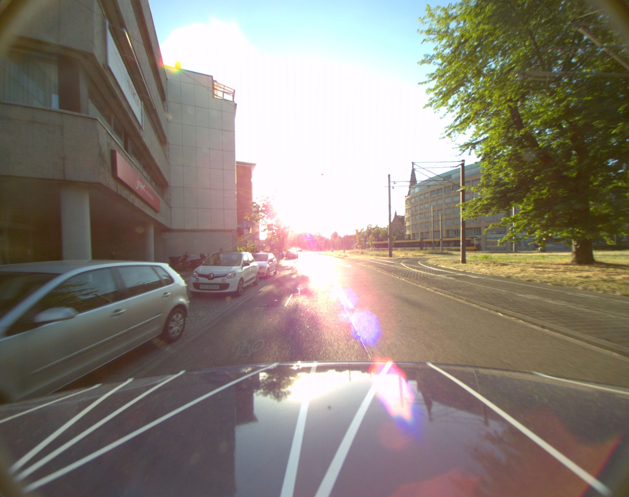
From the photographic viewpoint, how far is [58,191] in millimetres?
6640

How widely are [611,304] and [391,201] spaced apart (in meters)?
25.4

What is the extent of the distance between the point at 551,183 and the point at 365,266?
12.1 meters

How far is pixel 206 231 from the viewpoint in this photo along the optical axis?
2121 centimetres

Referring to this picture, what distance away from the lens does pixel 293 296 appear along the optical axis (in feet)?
26.6

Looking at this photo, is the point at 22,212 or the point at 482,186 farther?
the point at 482,186

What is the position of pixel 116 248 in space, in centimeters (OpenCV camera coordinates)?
(-1684, -24, 1868)

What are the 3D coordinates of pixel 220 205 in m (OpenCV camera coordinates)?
(-9.34, -4.48, 21.60)

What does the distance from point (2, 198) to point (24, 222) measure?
6852mm

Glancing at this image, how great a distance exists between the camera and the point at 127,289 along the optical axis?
135 inches

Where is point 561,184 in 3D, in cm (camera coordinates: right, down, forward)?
(1105, -297, 992)

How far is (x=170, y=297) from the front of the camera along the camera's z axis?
3.86 m

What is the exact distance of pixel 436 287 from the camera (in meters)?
8.69

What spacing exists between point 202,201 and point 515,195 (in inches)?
906

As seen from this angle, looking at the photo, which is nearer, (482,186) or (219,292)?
(219,292)

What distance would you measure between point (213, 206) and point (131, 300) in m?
20.1

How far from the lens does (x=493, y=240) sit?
205ft

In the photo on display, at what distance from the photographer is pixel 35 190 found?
6869mm

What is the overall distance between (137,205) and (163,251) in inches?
423

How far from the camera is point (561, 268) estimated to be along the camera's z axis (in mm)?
10314

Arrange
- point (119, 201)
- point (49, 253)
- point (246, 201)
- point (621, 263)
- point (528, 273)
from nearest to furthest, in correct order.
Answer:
point (119, 201) < point (528, 273) < point (621, 263) < point (49, 253) < point (246, 201)

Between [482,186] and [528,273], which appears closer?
[528,273]

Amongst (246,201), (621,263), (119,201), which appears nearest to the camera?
(119,201)
